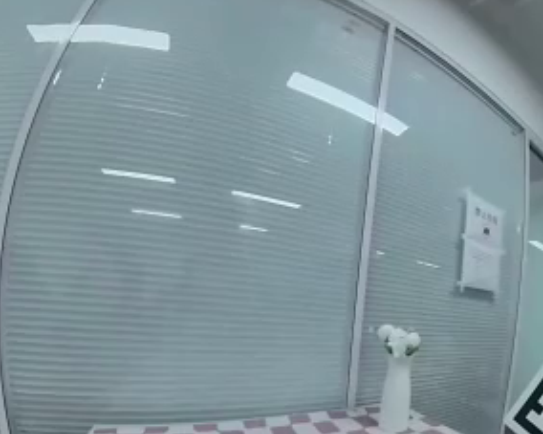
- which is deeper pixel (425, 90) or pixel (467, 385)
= pixel (425, 90)
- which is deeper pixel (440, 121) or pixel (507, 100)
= pixel (507, 100)
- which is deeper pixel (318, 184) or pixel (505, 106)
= pixel (505, 106)
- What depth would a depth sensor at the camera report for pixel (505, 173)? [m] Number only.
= 1.31
